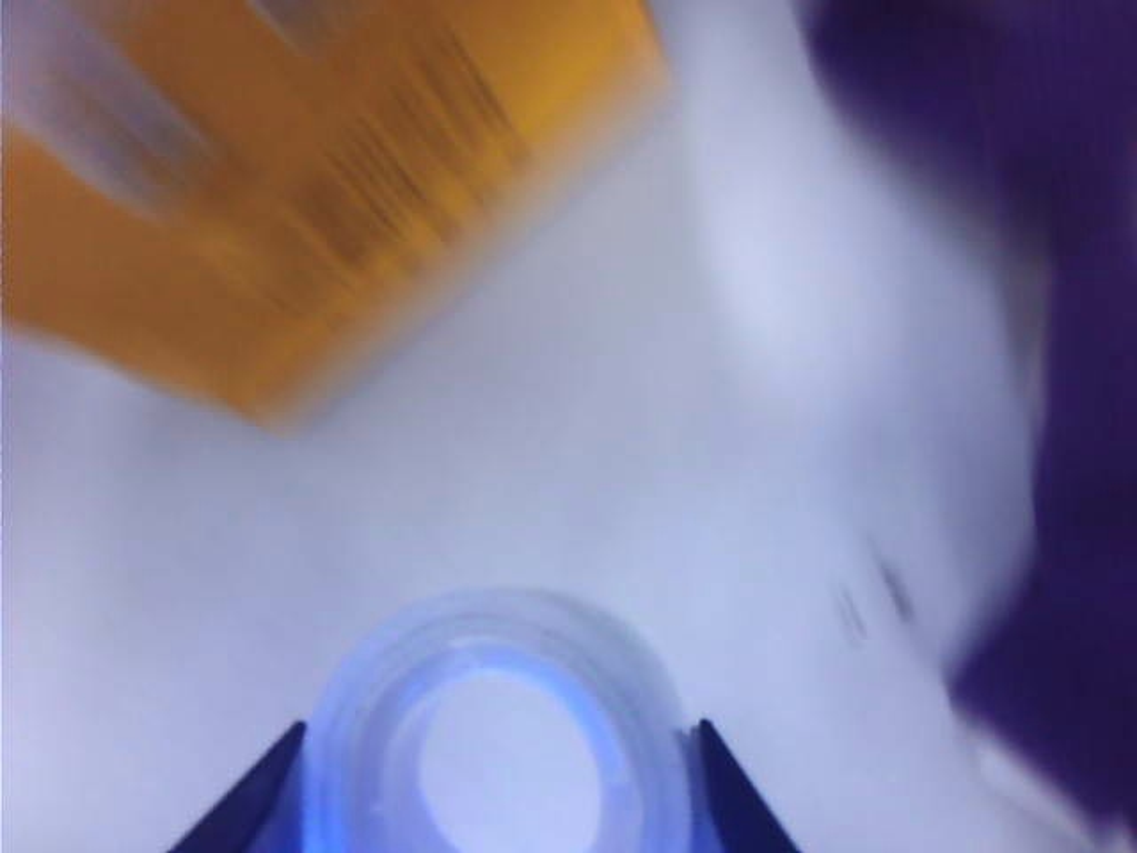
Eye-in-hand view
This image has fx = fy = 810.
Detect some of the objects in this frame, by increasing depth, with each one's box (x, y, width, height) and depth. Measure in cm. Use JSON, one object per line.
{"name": "dark purple object", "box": [808, 0, 329, 826], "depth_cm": 13.2}
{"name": "orange box", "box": [4, 0, 660, 421], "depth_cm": 17.2}

